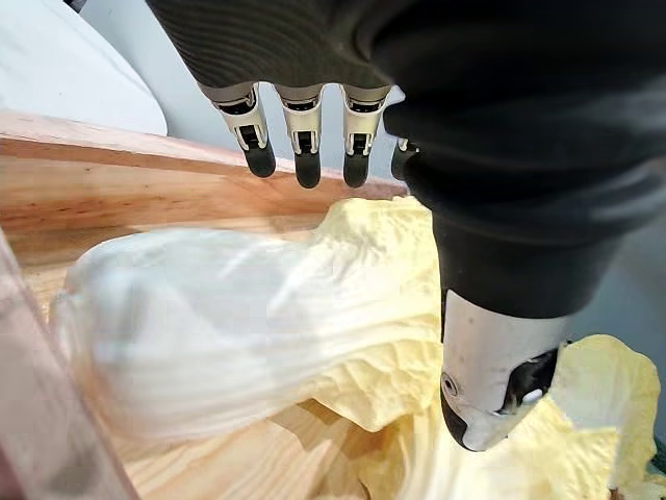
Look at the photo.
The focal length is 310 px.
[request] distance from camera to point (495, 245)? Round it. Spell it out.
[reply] six centimetres
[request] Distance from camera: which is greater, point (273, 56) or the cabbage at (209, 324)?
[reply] the cabbage at (209, 324)
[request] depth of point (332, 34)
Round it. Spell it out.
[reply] six centimetres
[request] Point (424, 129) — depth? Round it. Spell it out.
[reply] five centimetres
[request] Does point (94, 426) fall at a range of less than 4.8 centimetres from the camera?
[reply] no
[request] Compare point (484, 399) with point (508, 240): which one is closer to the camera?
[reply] point (508, 240)
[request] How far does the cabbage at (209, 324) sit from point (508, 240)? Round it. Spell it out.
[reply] twelve centimetres
